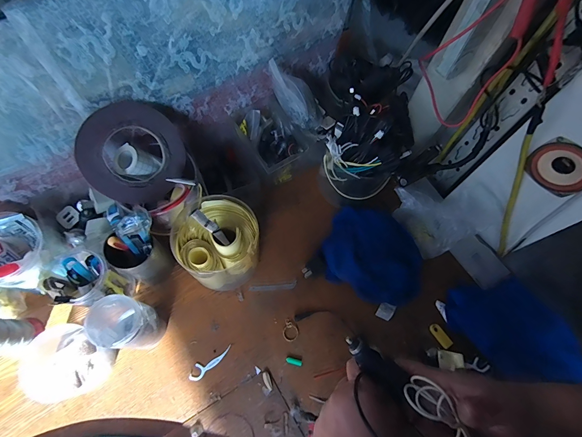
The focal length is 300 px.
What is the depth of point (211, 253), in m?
0.436
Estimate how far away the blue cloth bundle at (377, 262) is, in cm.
53.3
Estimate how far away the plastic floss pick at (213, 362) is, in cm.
47.7
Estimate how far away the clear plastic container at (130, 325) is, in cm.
43.5
